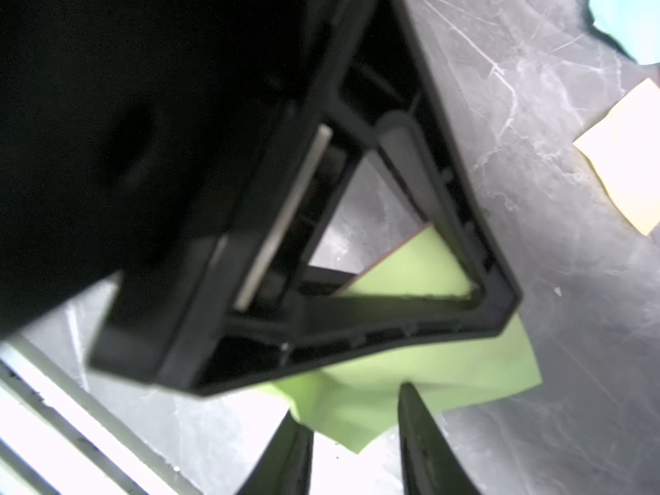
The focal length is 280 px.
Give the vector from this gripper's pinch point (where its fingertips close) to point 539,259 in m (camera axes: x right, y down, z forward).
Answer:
(0.133, -0.041, 0.080)

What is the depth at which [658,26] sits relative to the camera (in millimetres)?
176

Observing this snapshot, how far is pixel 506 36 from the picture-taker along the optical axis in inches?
7.18

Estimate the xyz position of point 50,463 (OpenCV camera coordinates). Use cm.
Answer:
(-16.7, 12.1, 18.1)

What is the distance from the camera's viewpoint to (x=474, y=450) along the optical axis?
17.3 centimetres

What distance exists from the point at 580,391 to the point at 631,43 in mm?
226

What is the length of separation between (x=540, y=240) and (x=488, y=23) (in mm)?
144

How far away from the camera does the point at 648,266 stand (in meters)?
0.173

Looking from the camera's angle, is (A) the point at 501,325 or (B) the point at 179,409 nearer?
(A) the point at 501,325

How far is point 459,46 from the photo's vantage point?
0.183 meters

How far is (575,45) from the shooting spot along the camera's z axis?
0.593ft

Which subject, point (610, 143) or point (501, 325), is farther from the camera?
point (610, 143)

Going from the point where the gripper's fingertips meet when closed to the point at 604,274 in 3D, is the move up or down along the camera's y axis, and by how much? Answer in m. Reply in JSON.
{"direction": "up", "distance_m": 0.032}

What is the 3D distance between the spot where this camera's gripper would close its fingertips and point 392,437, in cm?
10.6

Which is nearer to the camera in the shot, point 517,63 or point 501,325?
point 501,325

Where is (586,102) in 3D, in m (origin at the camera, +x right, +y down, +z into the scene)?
(0.178, -0.094, 0.179)

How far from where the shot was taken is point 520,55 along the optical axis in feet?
0.596

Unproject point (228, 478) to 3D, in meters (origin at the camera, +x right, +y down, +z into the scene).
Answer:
(-0.062, 0.132, 0.177)

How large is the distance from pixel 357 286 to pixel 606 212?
0.211m

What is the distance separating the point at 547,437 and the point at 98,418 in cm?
28.2

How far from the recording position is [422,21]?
18.5 cm

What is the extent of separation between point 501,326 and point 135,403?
21.0 cm

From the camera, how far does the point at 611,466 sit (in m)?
0.170

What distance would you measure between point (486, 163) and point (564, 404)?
156mm

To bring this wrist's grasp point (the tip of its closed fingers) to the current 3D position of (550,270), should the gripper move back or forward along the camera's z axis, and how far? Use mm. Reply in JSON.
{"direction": "forward", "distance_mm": 80}
